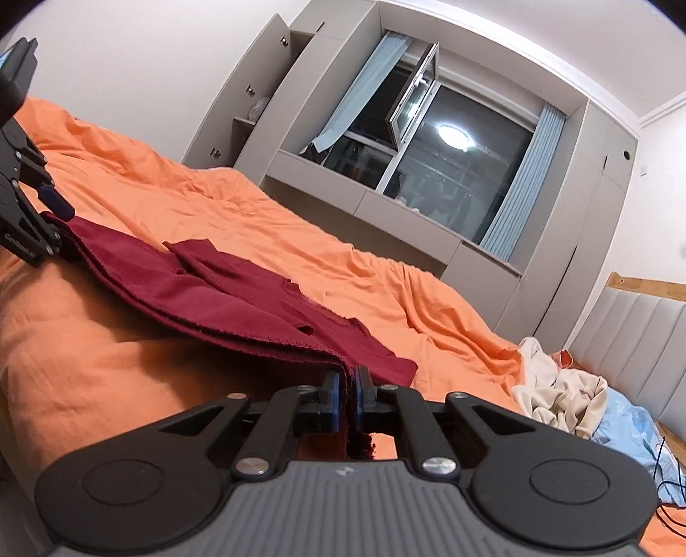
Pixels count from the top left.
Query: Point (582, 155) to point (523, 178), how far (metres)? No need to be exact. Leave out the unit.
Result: 0.6
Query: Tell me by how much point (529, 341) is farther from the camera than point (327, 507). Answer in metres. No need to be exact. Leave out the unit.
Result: 1.0
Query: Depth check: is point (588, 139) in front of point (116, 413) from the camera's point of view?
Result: No.
